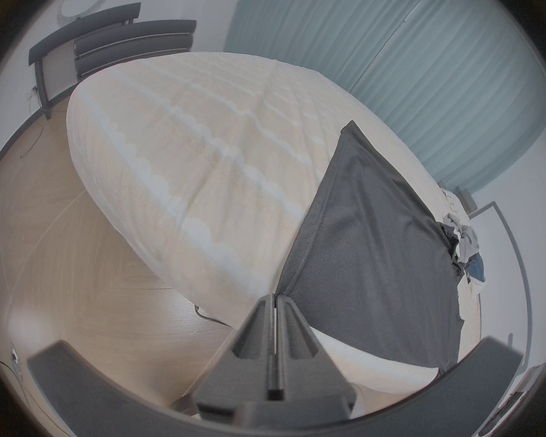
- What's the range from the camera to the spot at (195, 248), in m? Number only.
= 0.103
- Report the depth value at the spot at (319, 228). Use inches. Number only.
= 5.5
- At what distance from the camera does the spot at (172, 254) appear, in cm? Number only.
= 10.2
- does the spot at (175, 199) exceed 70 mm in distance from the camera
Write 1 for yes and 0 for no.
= 1
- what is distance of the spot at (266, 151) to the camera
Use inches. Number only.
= 6.6
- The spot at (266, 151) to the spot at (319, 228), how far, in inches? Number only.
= 4.1
